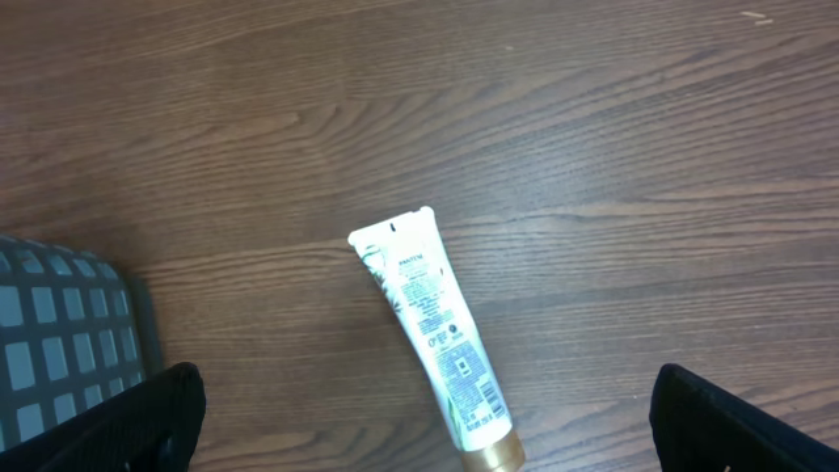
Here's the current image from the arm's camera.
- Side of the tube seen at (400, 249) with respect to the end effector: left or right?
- left
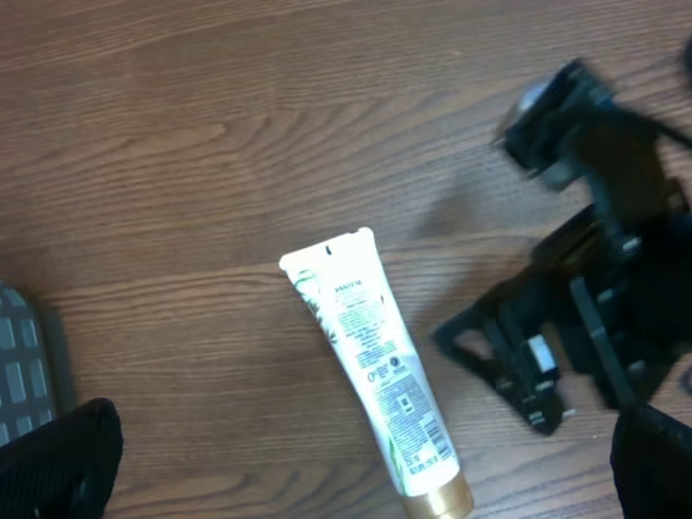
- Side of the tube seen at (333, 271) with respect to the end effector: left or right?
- left
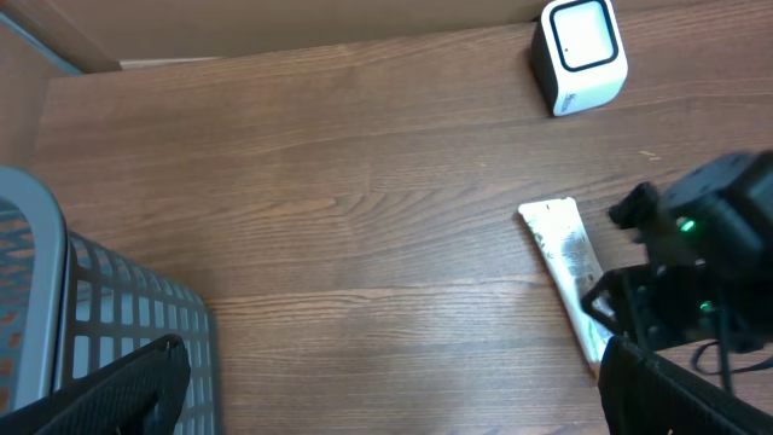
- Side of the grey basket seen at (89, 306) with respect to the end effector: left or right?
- left
